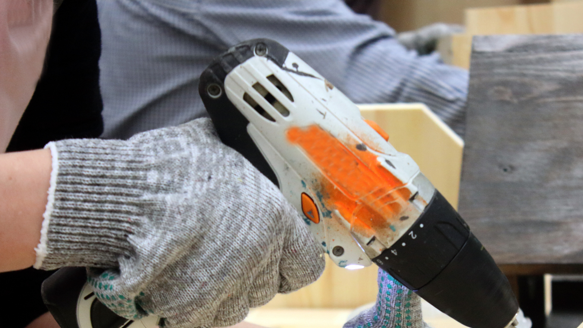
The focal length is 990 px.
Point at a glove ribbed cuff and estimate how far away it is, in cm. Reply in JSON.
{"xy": [91, 203], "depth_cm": 45.7}
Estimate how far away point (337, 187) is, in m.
0.492
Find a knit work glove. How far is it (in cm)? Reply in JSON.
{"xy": [174, 227], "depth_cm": 45.5}
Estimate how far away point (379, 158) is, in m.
0.485
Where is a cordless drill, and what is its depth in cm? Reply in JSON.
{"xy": [326, 195], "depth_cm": 49.8}
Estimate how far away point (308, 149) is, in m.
0.488
